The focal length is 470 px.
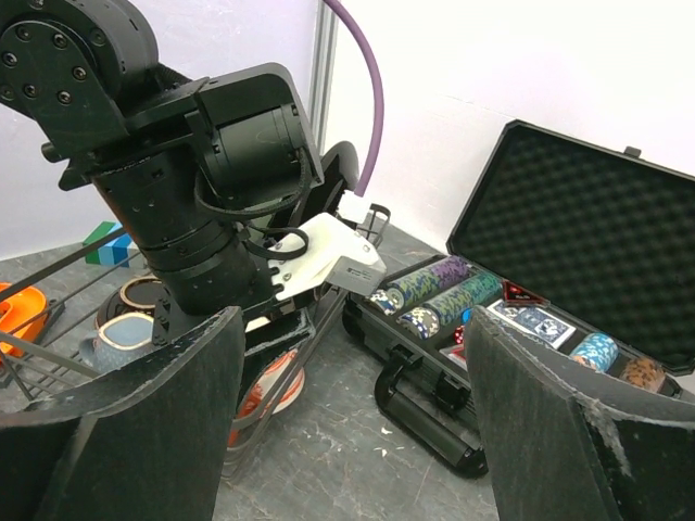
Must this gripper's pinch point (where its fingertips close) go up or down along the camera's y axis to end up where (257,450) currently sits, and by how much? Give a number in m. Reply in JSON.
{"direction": "down", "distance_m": 0.155}

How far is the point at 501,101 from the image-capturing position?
2.229 ft

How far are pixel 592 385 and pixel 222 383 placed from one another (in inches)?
3.36

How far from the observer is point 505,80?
66.7 centimetres

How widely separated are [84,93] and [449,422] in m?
0.407

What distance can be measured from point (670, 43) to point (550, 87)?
141 millimetres

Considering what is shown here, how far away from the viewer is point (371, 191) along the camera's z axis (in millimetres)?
911

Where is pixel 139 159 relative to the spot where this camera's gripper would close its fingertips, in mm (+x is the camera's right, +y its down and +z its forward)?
(-108, -69, 91)

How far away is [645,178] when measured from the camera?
1.777ft

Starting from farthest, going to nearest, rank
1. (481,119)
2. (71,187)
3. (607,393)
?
(481,119)
(71,187)
(607,393)

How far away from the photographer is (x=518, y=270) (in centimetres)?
63.3

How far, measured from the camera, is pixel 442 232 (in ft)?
2.674

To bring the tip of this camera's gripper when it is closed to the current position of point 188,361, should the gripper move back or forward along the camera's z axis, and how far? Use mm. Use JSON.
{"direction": "back", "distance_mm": 51}

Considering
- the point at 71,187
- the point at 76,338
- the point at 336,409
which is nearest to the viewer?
the point at 71,187

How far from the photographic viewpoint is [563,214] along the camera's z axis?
60.2 cm

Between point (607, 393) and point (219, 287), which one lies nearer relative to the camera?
point (607, 393)

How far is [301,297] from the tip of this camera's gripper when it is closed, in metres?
0.157

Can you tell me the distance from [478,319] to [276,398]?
0.316 meters

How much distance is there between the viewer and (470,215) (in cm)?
67.4

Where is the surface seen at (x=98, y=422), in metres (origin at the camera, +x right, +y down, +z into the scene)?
(-0.034, 0.022, 0.065)

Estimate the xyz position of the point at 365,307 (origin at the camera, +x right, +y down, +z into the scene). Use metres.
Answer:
(0.020, 0.053, 0.527)

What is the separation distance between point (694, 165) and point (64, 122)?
24.40 inches

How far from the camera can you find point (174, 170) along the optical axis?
24.8 centimetres

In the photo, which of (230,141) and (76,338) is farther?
(76,338)

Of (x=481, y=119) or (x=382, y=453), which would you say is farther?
(x=481, y=119)

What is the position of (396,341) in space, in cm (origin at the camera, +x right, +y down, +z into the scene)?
(5.3, 8.6, 49.6)

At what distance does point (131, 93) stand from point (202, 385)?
0.180 m
